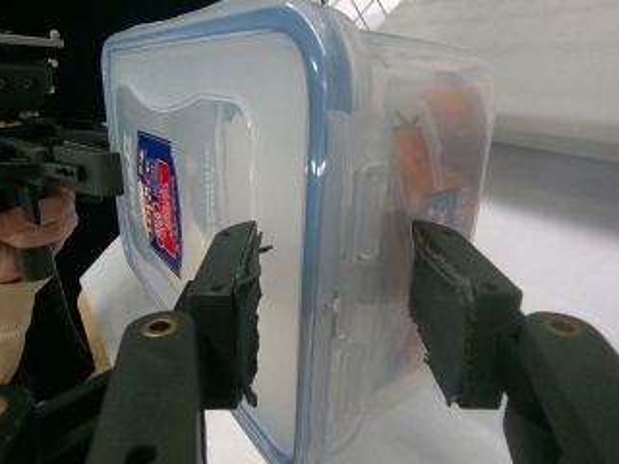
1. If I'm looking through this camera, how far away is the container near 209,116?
0.152 m
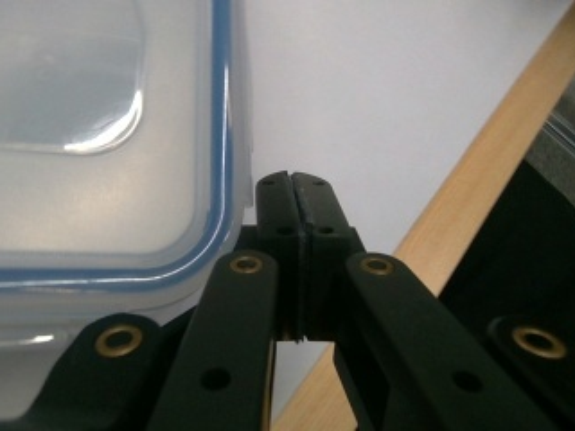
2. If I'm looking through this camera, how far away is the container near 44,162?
0.134 m
